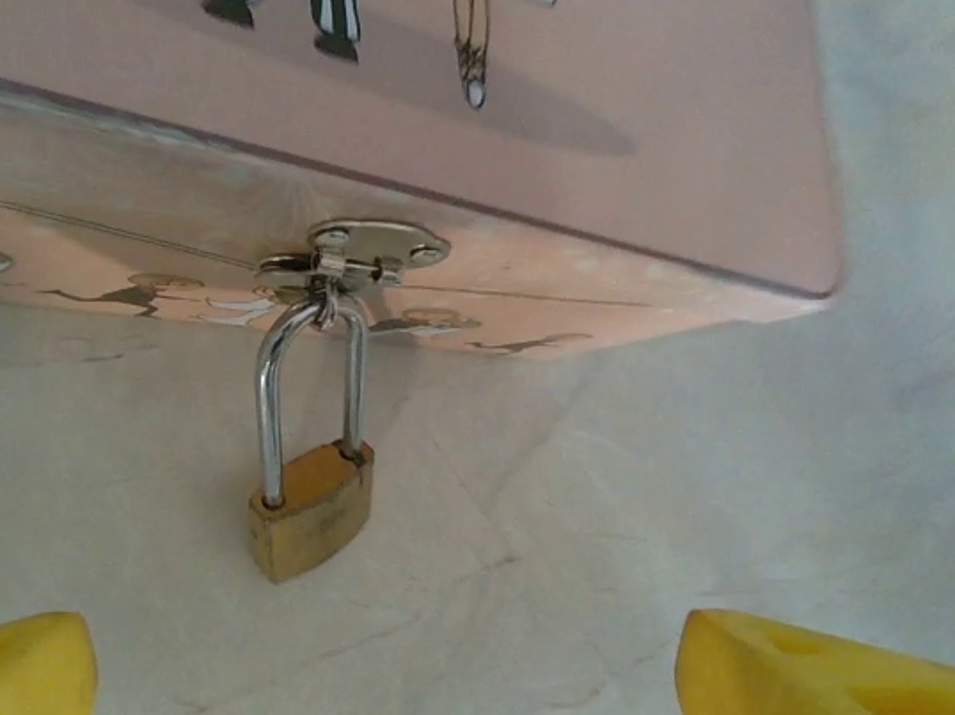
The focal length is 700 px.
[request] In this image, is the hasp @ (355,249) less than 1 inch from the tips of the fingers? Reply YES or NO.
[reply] NO.
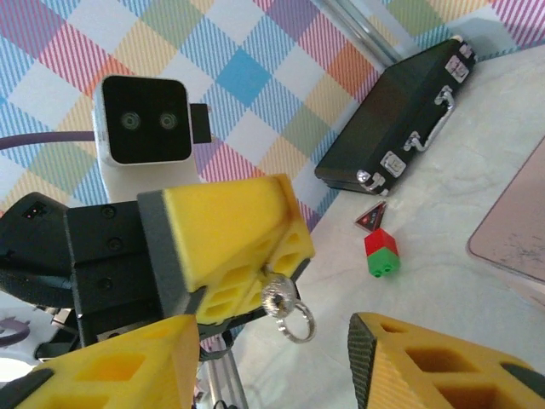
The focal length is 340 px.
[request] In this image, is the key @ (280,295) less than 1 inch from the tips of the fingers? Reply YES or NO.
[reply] YES.
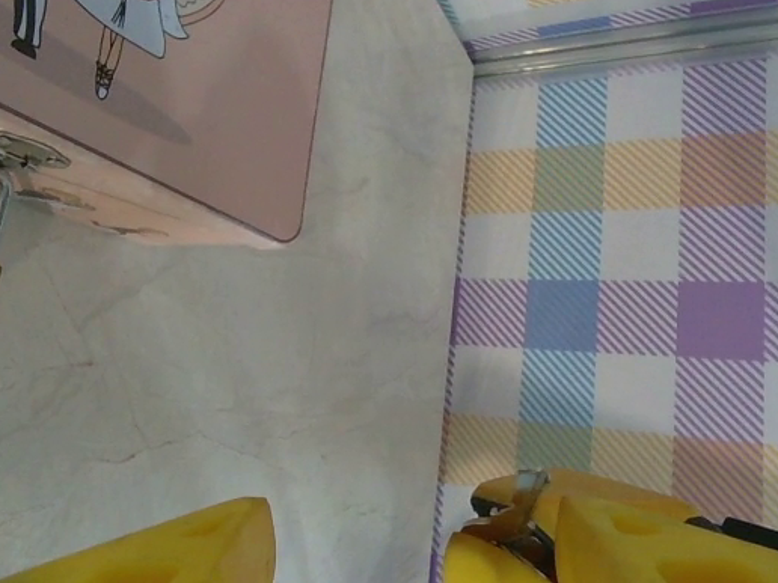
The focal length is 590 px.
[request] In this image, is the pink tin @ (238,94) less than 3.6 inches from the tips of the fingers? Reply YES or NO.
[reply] NO.
